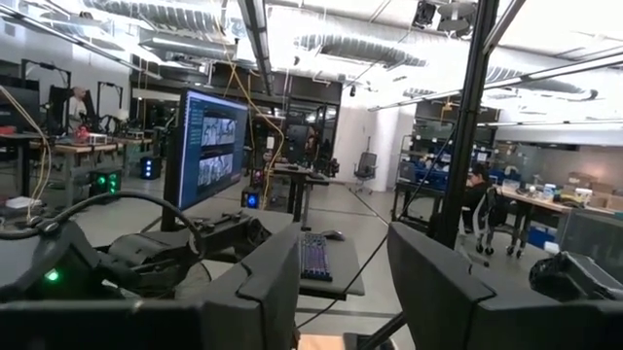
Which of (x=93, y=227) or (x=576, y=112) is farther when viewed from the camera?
(x=576, y=112)

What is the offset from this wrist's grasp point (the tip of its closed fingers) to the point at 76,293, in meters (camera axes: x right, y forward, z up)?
(-0.226, 0.174, -0.085)

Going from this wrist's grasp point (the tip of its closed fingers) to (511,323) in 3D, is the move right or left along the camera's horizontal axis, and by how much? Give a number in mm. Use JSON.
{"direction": "right", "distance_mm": 21}

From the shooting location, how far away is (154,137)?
613.6 cm

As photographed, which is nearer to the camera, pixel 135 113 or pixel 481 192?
pixel 481 192

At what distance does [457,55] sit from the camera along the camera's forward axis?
4473mm

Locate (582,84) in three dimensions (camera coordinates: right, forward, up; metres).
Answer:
(4.094, 4.755, 1.439)

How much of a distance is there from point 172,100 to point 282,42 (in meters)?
2.776

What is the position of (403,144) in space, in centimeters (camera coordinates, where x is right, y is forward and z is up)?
(176.6, 623.1, 67.2)

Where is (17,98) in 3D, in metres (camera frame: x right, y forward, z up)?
(-3.556, 3.738, 0.955)

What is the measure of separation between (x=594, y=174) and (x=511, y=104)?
1.715m

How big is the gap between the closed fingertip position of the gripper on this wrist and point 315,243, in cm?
141.1

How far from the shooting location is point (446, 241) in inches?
29.18

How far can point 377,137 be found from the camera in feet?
20.896

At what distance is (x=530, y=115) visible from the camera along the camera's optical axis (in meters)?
5.618

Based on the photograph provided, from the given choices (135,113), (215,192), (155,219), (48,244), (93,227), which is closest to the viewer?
(48,244)

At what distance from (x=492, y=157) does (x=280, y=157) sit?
4.416 meters

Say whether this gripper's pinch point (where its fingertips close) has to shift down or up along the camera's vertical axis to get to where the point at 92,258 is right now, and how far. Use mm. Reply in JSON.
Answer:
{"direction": "down", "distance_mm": 59}

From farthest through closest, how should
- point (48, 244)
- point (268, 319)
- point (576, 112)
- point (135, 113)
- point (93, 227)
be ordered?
point (135, 113)
point (576, 112)
point (93, 227)
point (48, 244)
point (268, 319)

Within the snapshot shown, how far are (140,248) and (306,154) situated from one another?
336.2cm

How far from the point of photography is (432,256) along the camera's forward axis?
77 millimetres

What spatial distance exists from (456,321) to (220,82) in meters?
6.570

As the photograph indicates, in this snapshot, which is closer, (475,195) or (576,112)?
(475,195)

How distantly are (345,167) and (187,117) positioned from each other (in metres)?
5.510

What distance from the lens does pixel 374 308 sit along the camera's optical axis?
279.7 cm

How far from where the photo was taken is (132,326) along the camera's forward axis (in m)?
0.036

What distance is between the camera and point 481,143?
6015 millimetres
